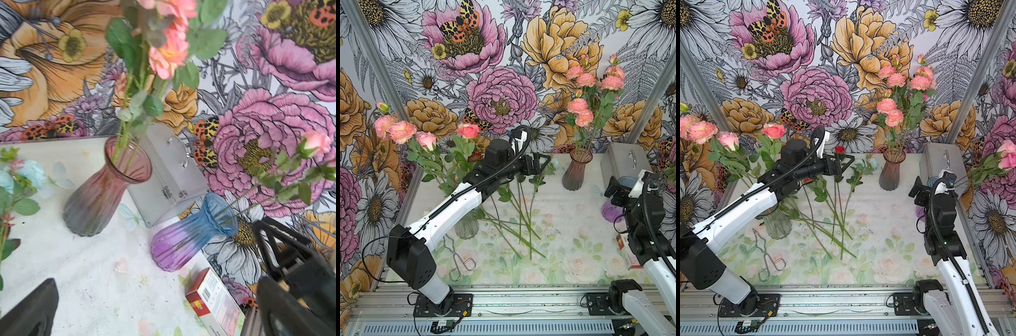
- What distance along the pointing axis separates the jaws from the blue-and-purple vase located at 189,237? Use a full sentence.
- To be level with the blue-and-purple vase located at 189,237, the gripper must still advance 12.0 inches.
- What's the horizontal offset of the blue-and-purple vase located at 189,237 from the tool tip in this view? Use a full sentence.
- Laterally, the blue-and-purple vase located at 189,237 lies away from the gripper tips by 2.8 inches to the right.
